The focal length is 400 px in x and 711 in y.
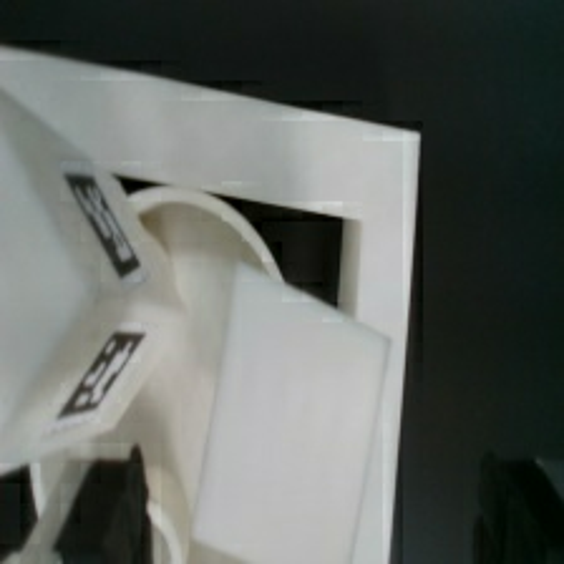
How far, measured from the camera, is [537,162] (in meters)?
0.182

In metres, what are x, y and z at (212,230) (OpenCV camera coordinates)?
(-0.030, -0.011, 0.162)

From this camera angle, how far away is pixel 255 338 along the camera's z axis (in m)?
0.083

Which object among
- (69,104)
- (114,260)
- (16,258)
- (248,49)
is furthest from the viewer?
(248,49)

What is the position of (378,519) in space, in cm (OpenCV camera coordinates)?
(3.6, 5.2, 15.3)

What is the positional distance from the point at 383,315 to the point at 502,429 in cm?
8.3

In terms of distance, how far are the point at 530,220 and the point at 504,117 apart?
0.097ft

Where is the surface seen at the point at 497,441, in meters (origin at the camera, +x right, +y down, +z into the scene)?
(0.100, 0.044, 0.188)

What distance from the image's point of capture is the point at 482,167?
0.180 m

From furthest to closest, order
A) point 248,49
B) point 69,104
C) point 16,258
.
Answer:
point 248,49, point 69,104, point 16,258

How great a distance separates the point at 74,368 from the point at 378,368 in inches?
2.72

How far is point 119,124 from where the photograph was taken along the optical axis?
0.135 m

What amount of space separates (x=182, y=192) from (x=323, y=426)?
3.08 inches

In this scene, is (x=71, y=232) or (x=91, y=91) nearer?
(x=71, y=232)

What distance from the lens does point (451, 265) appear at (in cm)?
18.1

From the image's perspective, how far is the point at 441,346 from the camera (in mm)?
183

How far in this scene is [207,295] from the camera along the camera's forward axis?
16.8 cm

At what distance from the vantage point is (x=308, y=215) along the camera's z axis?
17.3 centimetres

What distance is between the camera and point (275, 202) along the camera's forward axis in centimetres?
14.3

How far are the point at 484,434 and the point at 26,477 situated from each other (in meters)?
0.204

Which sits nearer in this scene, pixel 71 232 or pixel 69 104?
pixel 71 232

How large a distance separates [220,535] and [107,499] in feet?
0.079

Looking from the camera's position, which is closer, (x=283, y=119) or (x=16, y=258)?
(x=16, y=258)
